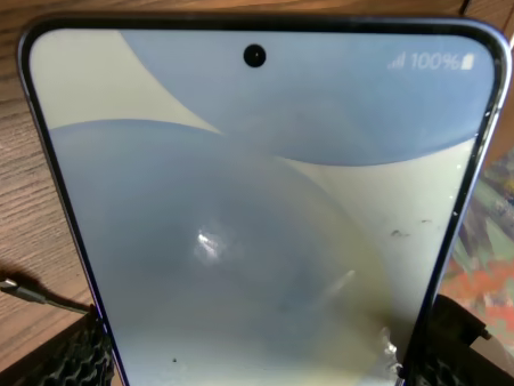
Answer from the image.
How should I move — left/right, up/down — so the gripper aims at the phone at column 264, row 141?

0 mm to the right; 52 mm up

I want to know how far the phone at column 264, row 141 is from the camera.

~68 mm

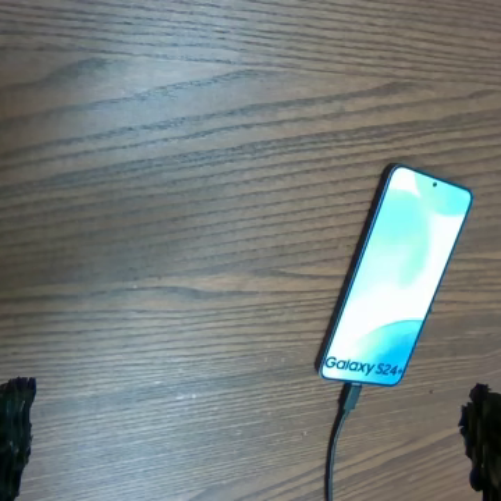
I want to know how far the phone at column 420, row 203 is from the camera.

~308 mm

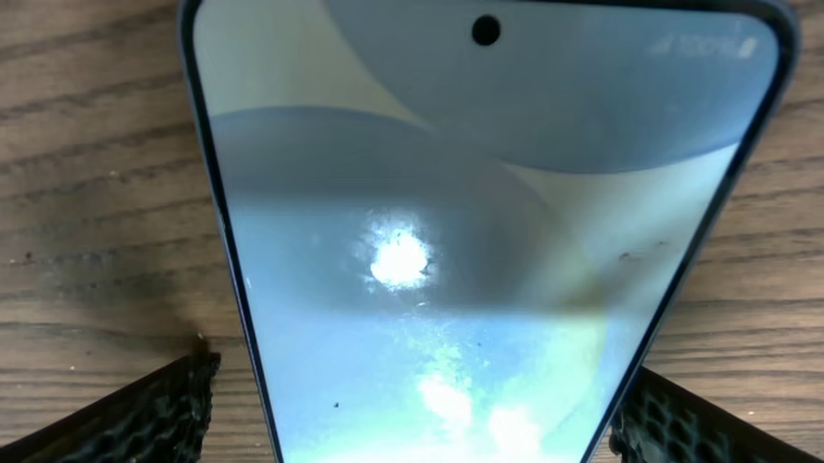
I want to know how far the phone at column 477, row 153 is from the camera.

~61 mm

